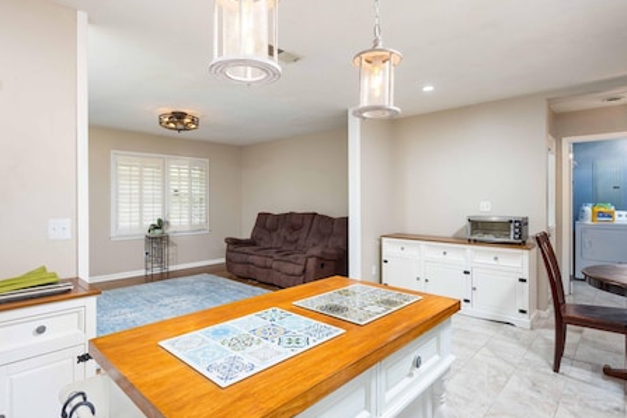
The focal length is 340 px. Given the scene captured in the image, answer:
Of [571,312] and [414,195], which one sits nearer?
[571,312]

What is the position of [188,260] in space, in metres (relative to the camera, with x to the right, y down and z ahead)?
(-2.51, 1.01, 6.72)

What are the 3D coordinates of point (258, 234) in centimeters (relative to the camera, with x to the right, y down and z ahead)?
(-108, 49, 659)

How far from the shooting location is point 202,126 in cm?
556

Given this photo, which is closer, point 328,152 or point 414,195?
point 414,195

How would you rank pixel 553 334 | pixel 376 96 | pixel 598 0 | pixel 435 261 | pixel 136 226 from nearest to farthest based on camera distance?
pixel 376 96, pixel 598 0, pixel 553 334, pixel 435 261, pixel 136 226

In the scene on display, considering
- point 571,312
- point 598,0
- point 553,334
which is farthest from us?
point 553,334

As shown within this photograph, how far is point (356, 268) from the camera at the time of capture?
441 cm

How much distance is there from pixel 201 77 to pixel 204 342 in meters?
2.90

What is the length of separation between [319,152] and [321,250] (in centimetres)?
205

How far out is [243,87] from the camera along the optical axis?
3652 mm

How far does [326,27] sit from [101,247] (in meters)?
5.31

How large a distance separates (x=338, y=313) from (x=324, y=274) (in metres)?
3.62

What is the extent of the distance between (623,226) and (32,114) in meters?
7.36

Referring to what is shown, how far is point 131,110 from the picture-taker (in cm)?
444

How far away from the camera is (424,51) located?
273 centimetres

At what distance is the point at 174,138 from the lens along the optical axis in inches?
253

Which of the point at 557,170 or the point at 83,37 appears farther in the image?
the point at 557,170

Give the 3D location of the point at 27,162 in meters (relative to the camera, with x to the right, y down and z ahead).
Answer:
(-1.62, -0.27, 1.85)

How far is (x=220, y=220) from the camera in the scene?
24.0 ft

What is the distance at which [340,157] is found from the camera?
19.5ft

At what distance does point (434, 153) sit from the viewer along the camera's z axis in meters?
4.65

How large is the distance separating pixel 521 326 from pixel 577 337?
0.46 metres
